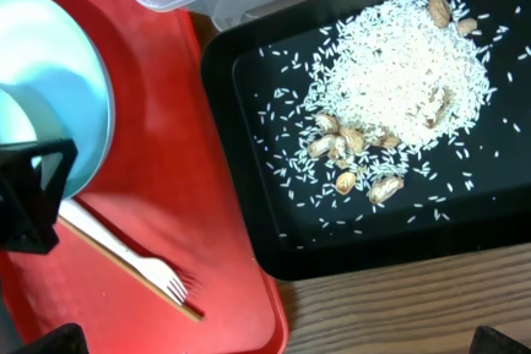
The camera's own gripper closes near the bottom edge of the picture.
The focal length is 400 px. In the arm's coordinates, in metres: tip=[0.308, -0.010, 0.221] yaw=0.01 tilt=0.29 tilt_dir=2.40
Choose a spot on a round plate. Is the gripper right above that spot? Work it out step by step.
Round plate: pixel (9, 30)
Where the gripper would land: (341, 177)
Offset right in the image: about -0.291 m
Offset up in the image: about 0.119 m
Image right, in the arm's axes = (cos(yaw), sin(yaw)) = (cos(0.01), sin(0.01)) = (1.000, 0.010)
Image up, in the arm's axes = (-sin(yaw), cos(yaw)) = (-0.010, 1.000)
Move = offset right * image right + offset up * image up = -0.291 * (1.000, 0.010) + 0.119 * (-0.010, 1.000) = (-0.292, 0.116) m
Goal = tip + move = (0.308, -0.010) + (-0.292, 0.116) = (0.016, 0.106) m
Distance to move = sqrt((-0.292)^2 + 0.116^2) = 0.314 m
Lined up (within 0.02 m)? 0.314 >= 0.02, so no
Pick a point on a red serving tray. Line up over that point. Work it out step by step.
Red serving tray: pixel (160, 192)
Where the gripper would land: (341, 177)
Offset right in the image: about -0.160 m
Offset up in the image: about -0.021 m
Image right, in the arm's axes = (cos(yaw), sin(yaw)) = (cos(0.01), sin(0.01)) = (1.000, 0.010)
Image up, in the arm's axes = (-sin(yaw), cos(yaw)) = (-0.010, 1.000)
Move = offset right * image right + offset up * image up = -0.160 * (1.000, 0.010) + (-0.021) * (-0.010, 1.000) = (-0.160, -0.023) m
Goal = tip + move = (0.308, -0.010) + (-0.160, -0.023) = (0.148, -0.033) m
Distance to move = sqrt((-0.160)^2 + (-0.023)^2) = 0.162 m
Lined up already (within 0.02 m)? 0.162 >= 0.02, so no
